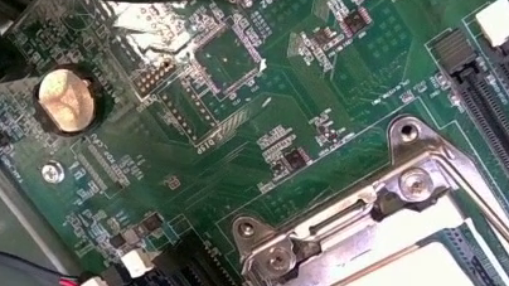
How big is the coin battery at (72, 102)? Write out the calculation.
Physical span ≈ 2.1 cm
Opposite edges: (49, 71), (89, 125)
Span in the image = sqrt((89 - 49)^2 + (125 - 71)^2) = 67 px
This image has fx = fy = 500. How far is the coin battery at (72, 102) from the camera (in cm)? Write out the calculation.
Distance from the camera = focal length * physical span / span in the image = 500 * 2.1 / 67 = 15.7 cm
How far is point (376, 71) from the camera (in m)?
0.134
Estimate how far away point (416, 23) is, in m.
0.127
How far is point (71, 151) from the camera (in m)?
0.170
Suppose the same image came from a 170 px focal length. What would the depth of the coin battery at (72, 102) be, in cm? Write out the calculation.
Distance from the camera = focal length * physical span / span in the image = 170 * 2.1 / 67 = 5.3 cm
